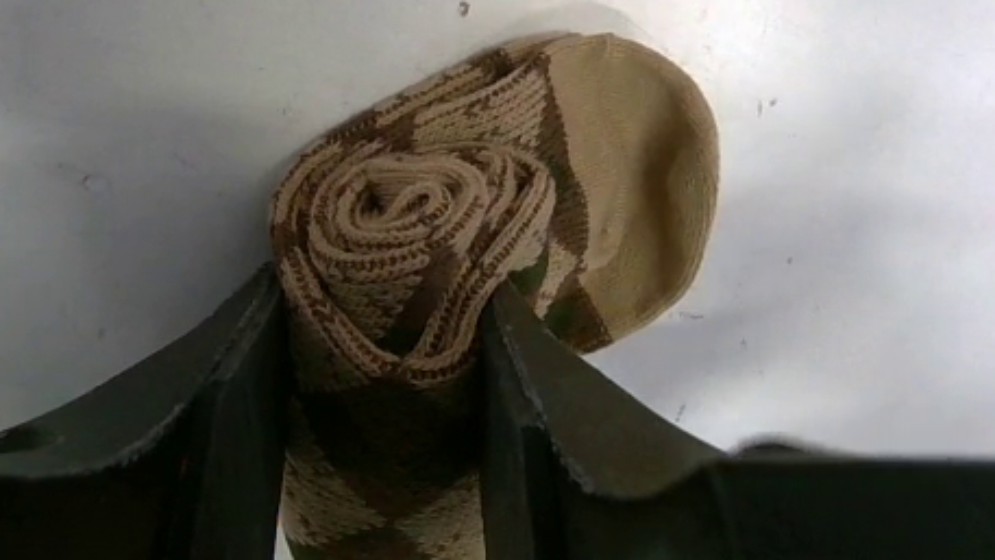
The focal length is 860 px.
**Question:** The tan-and-dark-brown argyle sock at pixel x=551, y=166 closer than 0.03 metres to the fingertips? Return a boolean.
**Answer:** False

